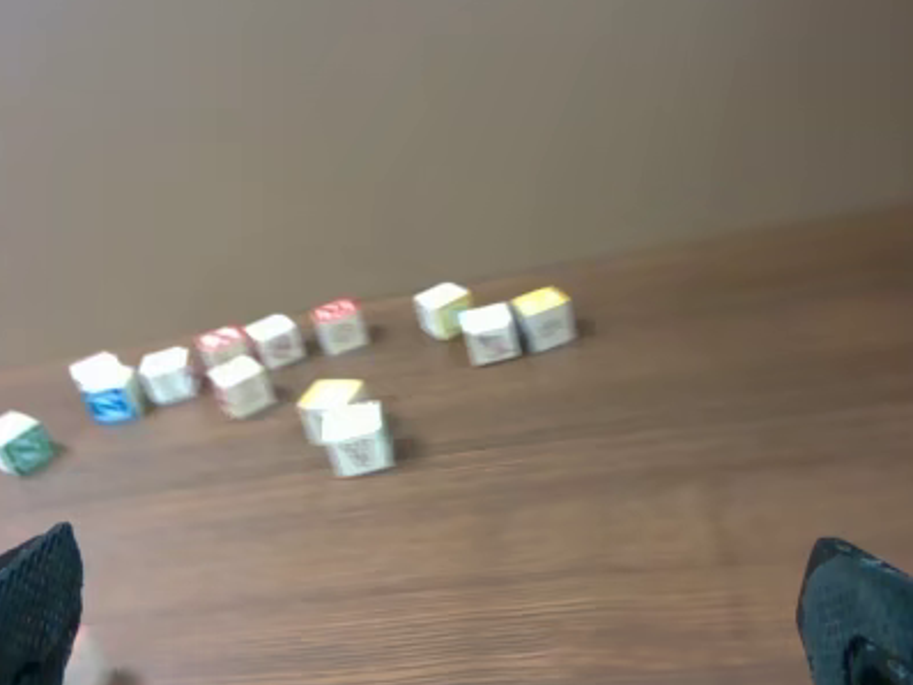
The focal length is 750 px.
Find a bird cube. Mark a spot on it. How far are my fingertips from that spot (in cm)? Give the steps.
Where the fingertips would meet: pixel (439, 573), depth ≈ 9.5 cm
Bird cube: pixel (17, 447), depth ≈ 51.9 cm
Forward = object depth − fingertip depth = 51.9 − 9.5 = 42.4 cm
Right of the fingertips ≈ -29.7 cm
Down from the fingertips ≈ 6.9 cm
Straight-line distance = √(forward² + right² + down²) = √(42.4² + (-29.7)² + 6.9²) = 52.2 cm
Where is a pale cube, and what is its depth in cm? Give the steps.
Location: (353, 426)
Opposite edges: (347, 405), (364, 472)
Apparent size = √((364 − 347)² + (472 − 405)²) = 69 px
Real size ≈ 4.0 cm
Distance from the camera = focal length × real size / apparent size = 750 × 4.0 / 69 = 43.5 cm
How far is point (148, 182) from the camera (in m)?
0.62
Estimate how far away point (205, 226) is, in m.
0.64
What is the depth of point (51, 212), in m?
0.64
